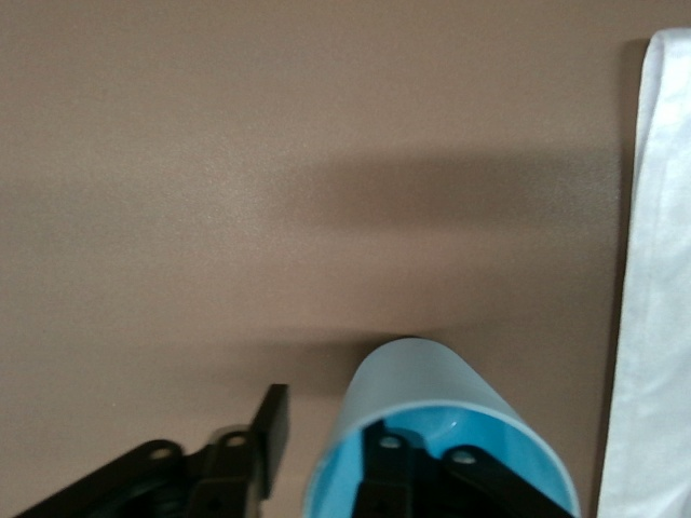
1. How far away does the blue cup at <415, 395> sit from the point where this was shot?
[a] 0.41 m [b] 0.18 m [c] 0.12 m [d] 0.27 m
[c] 0.12 m
2. Tell me the distance from the camera to the cloth at <661, 271>.
[a] 0.18 m [b] 0.10 m [c] 0.33 m [d] 0.59 m
[a] 0.18 m
3. depth from camera for pixel <203, 305>
[a] 0.09 m [b] 0.20 m [c] 0.05 m
[b] 0.20 m
4. Compute the depth of pixel <179, 311> in camera coordinates.
[a] 0.20 m [b] 0.10 m [c] 0.40 m
[a] 0.20 m
